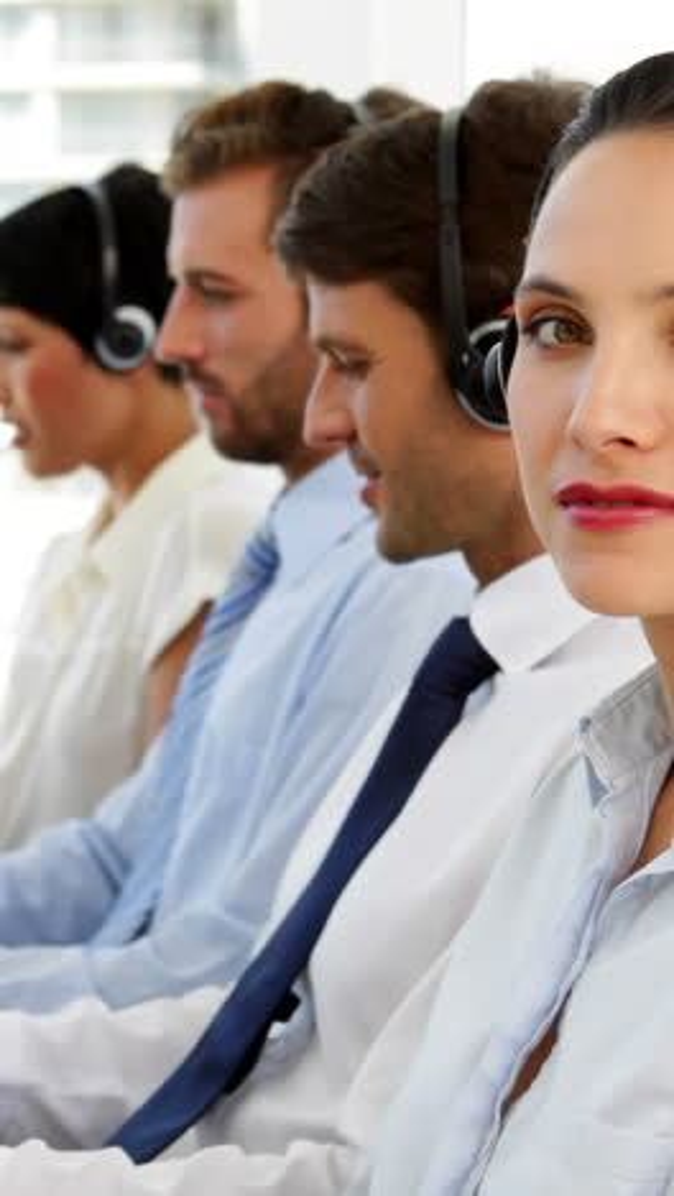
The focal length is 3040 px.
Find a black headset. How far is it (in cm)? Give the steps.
Location: (486, 338)
Endpoints: (442, 116), (488, 428)
Span in pixels = √((488 − 442)² + (428 − 116)²) = 315 px
Physical span ≈ 19.2 cm
Depth = focal length × physical span / span in pixels = 3040 × 19.2 / 315 = 185.3 cm
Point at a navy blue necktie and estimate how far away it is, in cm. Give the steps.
Location: (317, 900)
Endpoints: (144, 1161), (476, 640)
Span in pixels = √((476 − 144)² + (1161 − 640)²) = 618 px
Physical span ≈ 36.6 cm
Depth = focal length × physical span / span in pixels = 3040 × 36.6 / 618 = 180.0 cm
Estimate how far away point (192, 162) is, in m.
2.375
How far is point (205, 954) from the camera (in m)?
2.011
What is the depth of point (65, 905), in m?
2.283
